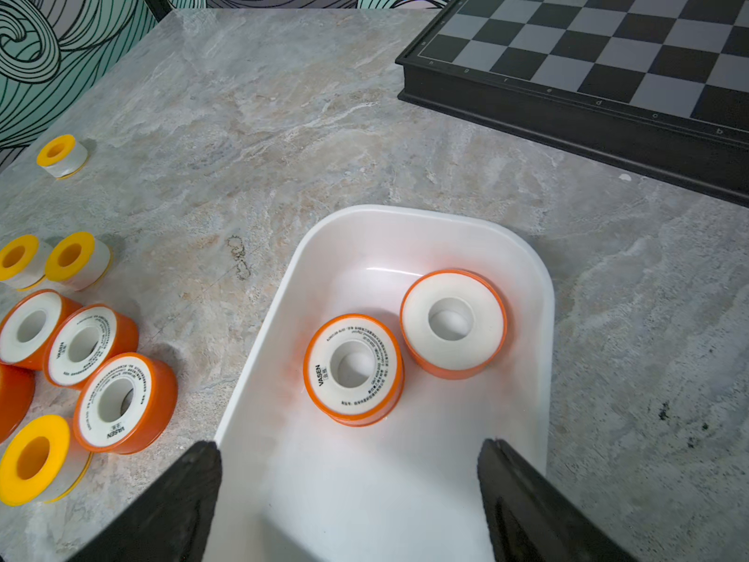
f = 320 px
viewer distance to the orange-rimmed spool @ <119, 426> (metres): 0.24
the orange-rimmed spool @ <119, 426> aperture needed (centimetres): 8
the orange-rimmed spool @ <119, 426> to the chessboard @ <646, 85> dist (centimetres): 49
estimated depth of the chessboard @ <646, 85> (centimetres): 26
